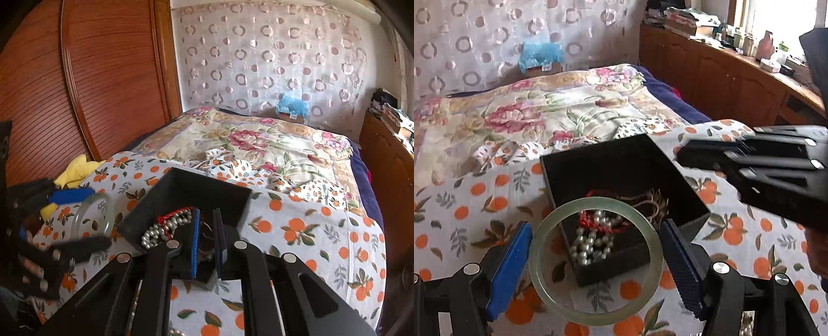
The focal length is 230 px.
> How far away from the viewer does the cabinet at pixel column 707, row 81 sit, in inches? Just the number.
57.7
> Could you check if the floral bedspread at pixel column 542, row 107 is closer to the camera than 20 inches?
nope
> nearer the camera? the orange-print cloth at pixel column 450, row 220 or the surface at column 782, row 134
surface at column 782, row 134
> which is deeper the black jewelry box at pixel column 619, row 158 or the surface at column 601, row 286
black jewelry box at pixel column 619, row 158
